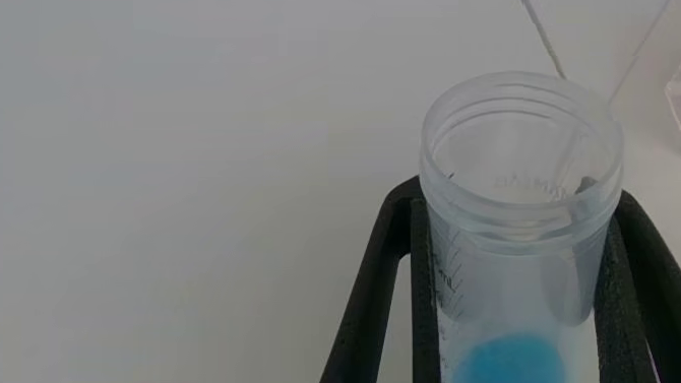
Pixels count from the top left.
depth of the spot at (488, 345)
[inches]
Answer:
~4.7 inches
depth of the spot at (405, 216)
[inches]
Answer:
~4.8 inches
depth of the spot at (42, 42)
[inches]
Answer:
~11.5 inches
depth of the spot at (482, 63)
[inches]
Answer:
~17.4 inches
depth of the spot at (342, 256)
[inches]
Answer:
~15.1 inches
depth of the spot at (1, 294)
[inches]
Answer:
~11.3 inches
